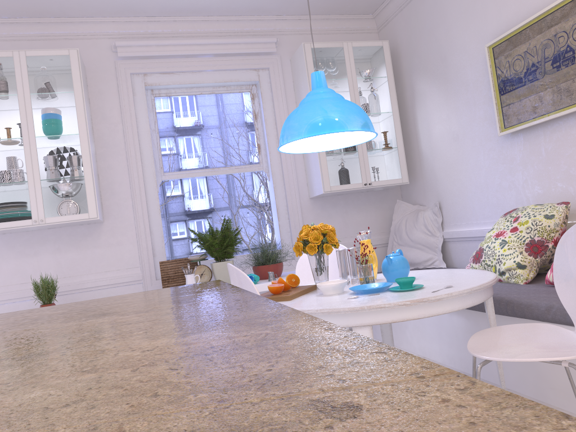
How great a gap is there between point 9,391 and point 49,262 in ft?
13.1

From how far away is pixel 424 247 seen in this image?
4290 mm

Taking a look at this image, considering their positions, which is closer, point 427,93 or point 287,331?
point 287,331

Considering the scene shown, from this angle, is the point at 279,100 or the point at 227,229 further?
the point at 279,100

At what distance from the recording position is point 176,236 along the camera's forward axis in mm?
7532

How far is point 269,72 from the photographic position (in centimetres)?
461

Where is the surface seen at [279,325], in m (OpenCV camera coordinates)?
(-0.01, 0.11, 0.50)

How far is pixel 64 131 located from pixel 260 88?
5.74 feet

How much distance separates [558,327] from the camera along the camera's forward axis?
1.89 metres

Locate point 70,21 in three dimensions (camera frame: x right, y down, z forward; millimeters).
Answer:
(-1790, -1596, 4096)

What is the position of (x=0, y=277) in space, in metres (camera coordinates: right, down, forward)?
(-2.24, 0.48, 3.89)

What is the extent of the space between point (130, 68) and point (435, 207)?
287cm

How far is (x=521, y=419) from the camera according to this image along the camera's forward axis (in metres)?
0.21

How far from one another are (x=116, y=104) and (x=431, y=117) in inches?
105

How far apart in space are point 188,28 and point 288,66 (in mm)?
949

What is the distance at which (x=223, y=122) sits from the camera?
459 cm

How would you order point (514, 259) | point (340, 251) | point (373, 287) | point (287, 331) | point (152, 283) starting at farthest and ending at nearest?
point (152, 283), point (514, 259), point (340, 251), point (373, 287), point (287, 331)

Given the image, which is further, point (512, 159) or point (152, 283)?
point (152, 283)

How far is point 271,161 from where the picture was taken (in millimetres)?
4572

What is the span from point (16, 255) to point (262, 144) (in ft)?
7.42

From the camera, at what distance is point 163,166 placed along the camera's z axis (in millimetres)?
4422

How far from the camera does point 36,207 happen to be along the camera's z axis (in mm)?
3626

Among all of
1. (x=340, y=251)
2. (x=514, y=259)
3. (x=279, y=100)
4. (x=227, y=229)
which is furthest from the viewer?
(x=279, y=100)
